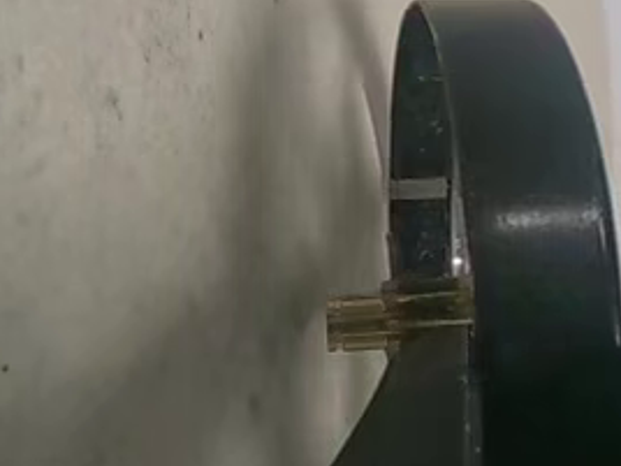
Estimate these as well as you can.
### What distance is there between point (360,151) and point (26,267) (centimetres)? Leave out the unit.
9

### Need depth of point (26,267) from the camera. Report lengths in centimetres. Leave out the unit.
8

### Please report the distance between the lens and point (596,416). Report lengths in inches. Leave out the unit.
3

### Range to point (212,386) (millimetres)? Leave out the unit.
107

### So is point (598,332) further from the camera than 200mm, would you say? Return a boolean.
False

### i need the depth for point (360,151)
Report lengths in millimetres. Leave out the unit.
166

